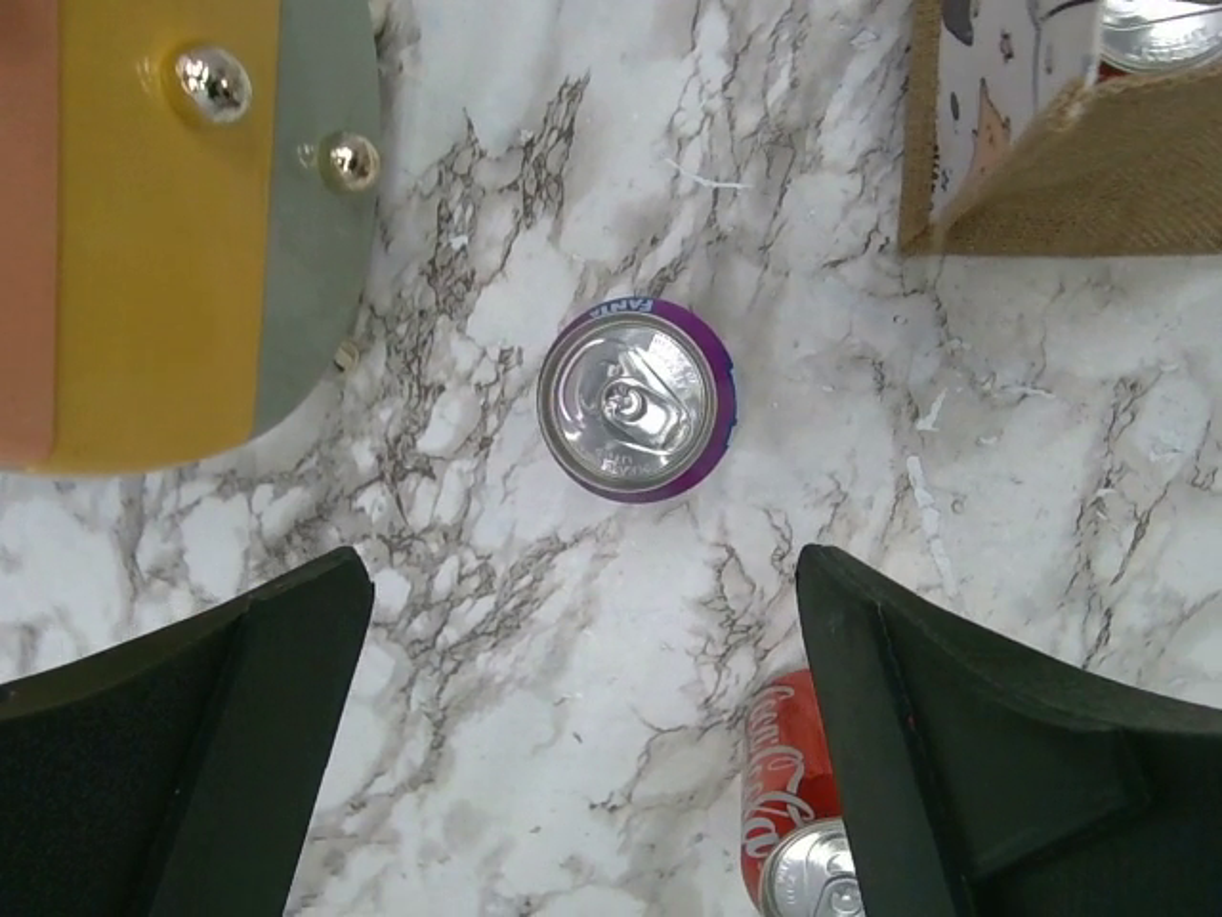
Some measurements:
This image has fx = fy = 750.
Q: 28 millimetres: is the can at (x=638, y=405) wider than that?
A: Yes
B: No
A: A
